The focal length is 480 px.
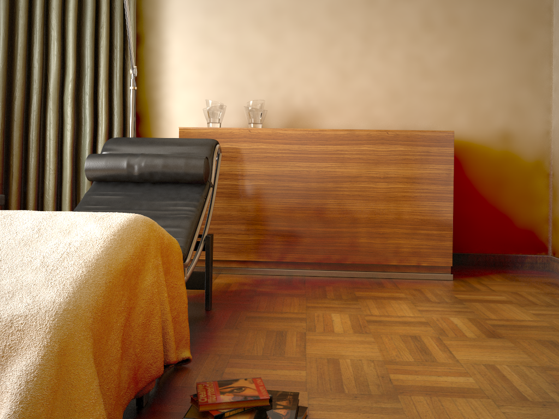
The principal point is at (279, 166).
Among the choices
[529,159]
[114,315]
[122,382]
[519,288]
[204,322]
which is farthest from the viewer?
[529,159]

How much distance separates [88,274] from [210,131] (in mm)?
2000

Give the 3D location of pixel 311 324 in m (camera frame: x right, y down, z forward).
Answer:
(0.13, 0.66, 2.01)

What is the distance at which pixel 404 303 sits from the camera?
236 centimetres

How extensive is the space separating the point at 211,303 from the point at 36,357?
141 cm

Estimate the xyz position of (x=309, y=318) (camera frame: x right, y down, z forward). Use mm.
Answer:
(129, 661, 2091)

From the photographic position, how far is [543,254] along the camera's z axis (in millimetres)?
3283

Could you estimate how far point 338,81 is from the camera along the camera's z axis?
11.0 ft

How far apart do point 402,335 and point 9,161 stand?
2342mm

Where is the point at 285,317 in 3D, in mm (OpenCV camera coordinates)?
(25, 659, 2094)

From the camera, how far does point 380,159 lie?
9.54 ft

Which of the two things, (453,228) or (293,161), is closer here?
(293,161)

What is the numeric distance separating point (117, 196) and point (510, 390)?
1703 millimetres

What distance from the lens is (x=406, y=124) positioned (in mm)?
3339

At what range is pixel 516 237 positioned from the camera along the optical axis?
329cm

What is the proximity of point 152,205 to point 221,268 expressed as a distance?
38.0 inches

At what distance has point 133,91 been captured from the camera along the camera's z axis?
8.91 feet

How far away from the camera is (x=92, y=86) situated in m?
3.03

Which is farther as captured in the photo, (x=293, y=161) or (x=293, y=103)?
(x=293, y=103)

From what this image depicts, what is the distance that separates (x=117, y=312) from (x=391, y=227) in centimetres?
209

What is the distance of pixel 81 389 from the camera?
35.1 inches

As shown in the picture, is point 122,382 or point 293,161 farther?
point 293,161

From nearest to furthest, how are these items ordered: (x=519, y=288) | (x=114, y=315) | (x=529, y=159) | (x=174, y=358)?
(x=114, y=315) < (x=174, y=358) < (x=519, y=288) < (x=529, y=159)
